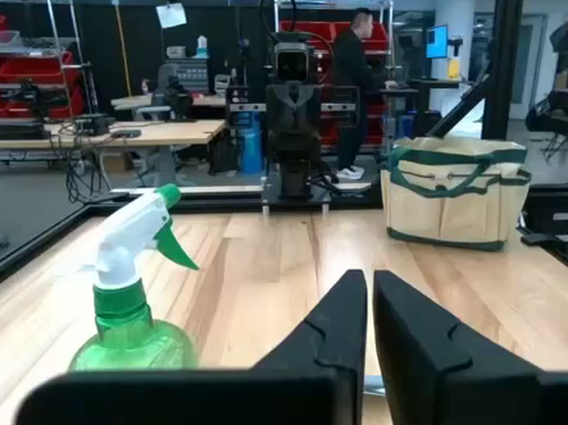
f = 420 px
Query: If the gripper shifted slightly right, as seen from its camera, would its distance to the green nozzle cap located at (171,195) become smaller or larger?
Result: larger
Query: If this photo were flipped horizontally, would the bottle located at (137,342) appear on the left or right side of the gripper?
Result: right
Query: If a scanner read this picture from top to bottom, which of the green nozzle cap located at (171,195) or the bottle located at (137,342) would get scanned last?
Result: the bottle
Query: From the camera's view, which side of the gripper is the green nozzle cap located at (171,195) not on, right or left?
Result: right
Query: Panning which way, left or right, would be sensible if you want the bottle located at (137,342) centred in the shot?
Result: left
